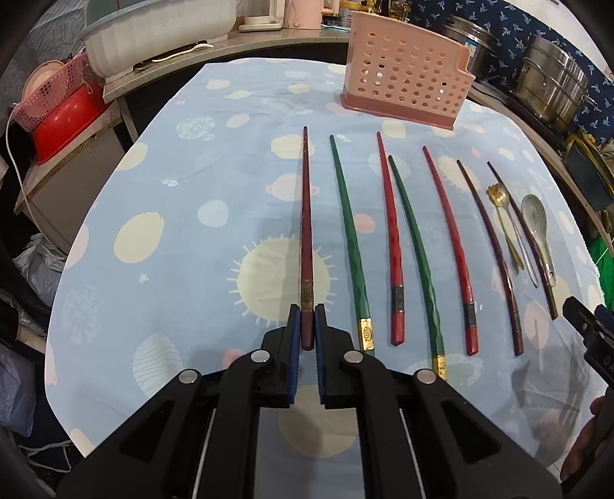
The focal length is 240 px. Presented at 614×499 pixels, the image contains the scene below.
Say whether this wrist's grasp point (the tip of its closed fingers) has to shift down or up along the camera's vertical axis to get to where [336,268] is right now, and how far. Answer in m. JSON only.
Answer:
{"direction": "up", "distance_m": 0.021}

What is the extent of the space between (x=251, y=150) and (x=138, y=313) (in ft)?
0.599

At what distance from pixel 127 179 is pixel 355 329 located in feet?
0.861

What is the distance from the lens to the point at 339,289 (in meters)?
0.153

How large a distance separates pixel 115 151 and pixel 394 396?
620mm

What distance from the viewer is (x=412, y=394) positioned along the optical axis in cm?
6.0

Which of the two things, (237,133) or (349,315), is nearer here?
(349,315)

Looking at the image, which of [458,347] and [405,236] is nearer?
[458,347]

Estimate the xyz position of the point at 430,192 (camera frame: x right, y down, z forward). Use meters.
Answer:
(0.124, -0.057, 0.209)

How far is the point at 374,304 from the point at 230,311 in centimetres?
9.3

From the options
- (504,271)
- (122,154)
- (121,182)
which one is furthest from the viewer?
(122,154)

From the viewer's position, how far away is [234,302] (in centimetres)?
14.4

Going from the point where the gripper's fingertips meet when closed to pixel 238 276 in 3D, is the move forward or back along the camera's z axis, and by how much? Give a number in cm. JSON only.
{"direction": "forward", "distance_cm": 2.2}

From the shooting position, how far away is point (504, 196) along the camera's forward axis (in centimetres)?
20.9

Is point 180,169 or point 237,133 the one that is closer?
point 180,169

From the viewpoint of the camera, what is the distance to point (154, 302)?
137 millimetres

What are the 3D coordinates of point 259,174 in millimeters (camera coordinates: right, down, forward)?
(-43, -68, 205)

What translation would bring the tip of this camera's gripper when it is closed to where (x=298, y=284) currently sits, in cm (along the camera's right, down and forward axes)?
(-0.5, -1.2, 2.3)

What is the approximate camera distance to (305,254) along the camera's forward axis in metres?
0.160

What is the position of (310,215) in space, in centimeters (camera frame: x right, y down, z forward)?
(0.3, -2.6, 18.1)

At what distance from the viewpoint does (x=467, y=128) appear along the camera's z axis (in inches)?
11.73

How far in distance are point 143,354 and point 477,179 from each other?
0.377 meters

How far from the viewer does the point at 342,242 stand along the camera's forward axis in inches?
6.78

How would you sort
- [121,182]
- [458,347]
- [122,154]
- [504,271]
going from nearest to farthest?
[458,347]
[504,271]
[121,182]
[122,154]

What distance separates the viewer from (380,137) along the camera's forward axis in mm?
249

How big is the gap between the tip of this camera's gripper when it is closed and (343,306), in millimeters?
29

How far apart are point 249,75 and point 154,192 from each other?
29.1cm
